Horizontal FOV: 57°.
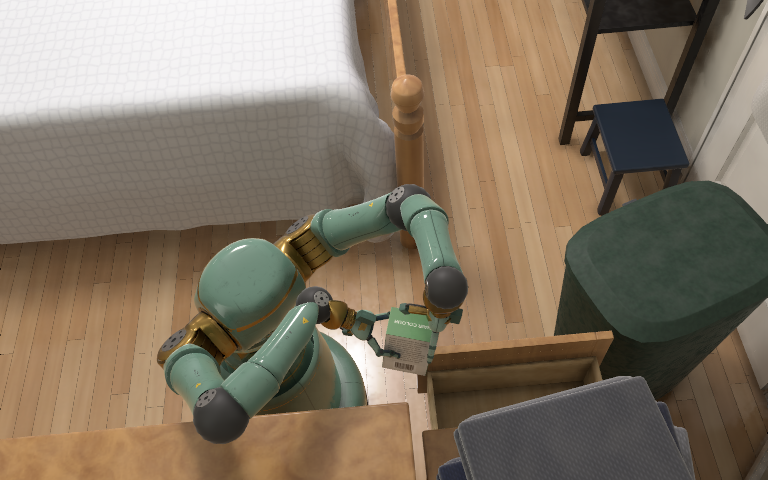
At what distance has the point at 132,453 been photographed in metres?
1.263

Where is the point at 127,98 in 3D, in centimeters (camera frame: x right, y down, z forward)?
(-71.2, -39.3, 197.7)

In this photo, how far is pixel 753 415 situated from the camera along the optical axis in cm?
211.4

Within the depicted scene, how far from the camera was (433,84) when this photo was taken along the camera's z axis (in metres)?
2.920

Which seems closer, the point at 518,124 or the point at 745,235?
the point at 745,235

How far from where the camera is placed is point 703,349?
1789 mm

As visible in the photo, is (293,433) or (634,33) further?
(634,33)

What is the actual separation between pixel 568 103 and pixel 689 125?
440 mm

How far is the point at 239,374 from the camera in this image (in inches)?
44.11

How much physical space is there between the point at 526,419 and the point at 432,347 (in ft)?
0.853

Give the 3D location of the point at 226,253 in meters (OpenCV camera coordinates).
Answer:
(-0.299, 0.026, 1.351)

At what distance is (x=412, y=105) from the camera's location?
1889 mm

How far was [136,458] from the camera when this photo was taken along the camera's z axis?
1257mm

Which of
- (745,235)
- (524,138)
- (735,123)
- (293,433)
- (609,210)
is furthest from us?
(524,138)

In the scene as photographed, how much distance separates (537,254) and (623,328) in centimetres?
91.6

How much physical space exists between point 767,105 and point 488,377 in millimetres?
917

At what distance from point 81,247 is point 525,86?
1816 mm

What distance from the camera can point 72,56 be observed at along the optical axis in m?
2.090

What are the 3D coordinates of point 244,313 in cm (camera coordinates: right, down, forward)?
(-25.9, 13.6, 132.0)

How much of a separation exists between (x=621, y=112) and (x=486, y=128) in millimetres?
528

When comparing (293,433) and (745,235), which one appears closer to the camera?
(293,433)

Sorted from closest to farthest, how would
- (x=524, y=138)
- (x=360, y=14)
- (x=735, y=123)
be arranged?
1. (x=735, y=123)
2. (x=524, y=138)
3. (x=360, y=14)

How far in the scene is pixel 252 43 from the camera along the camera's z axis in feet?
6.826
